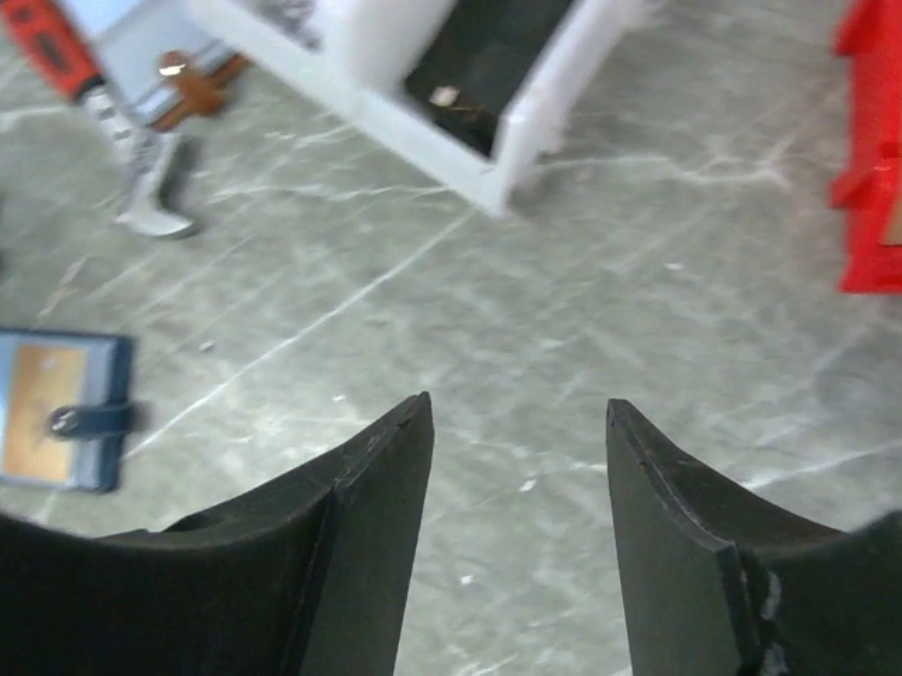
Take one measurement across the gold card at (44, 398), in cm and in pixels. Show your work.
True span ≈ 8.7 cm
Edge pixels: (34, 480), (52, 347)
Span in pixels = √((52 - 34)² + (480 - 347)²) = 134 px
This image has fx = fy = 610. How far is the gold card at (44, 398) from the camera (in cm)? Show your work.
Distance = focal length × true span / span in pixels = 610 × 8.7 / 134 = 39.6 cm
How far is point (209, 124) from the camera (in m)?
0.408
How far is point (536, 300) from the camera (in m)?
0.367
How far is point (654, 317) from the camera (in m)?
0.356
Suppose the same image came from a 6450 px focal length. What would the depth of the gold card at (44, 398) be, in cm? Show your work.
Distance = focal length × true span / span in pixels = 6450 × 8.7 / 134 = 418.8 cm
